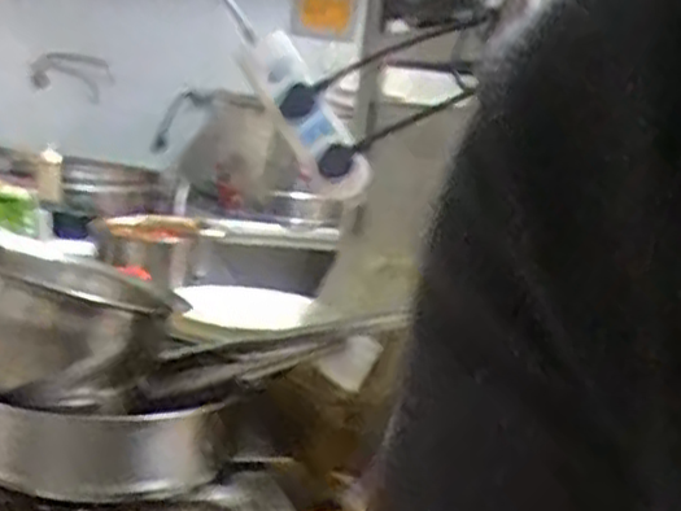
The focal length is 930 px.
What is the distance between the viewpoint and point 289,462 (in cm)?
102.8

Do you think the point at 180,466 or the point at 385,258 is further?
the point at 385,258

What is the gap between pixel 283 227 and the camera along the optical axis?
2.818 meters

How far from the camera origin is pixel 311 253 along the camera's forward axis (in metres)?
2.877

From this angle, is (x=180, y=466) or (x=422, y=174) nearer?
(x=180, y=466)

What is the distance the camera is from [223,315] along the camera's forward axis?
1546 mm

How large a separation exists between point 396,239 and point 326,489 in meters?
0.299

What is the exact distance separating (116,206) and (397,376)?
1853 millimetres

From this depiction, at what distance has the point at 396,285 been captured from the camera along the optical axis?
41.67 inches

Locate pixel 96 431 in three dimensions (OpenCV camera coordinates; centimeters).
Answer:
(-22.8, 16.5, 87.0)

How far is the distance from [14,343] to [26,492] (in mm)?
146

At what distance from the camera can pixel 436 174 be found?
3.789ft

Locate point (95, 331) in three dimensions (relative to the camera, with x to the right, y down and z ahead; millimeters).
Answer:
(-227, 70, 859)

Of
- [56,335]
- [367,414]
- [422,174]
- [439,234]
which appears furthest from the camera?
[422,174]

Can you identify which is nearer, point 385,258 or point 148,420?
point 148,420

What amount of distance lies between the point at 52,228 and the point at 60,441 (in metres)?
0.801

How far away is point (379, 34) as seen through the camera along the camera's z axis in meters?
1.279

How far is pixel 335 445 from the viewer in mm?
1057

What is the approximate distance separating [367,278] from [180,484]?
0.304m

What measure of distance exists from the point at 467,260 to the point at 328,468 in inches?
32.17

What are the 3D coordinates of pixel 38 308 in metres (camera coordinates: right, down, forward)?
(-0.270, 0.047, 0.831)

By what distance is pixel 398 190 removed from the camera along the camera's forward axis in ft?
3.627

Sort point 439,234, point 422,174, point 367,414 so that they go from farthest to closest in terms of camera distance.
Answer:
1. point 422,174
2. point 367,414
3. point 439,234
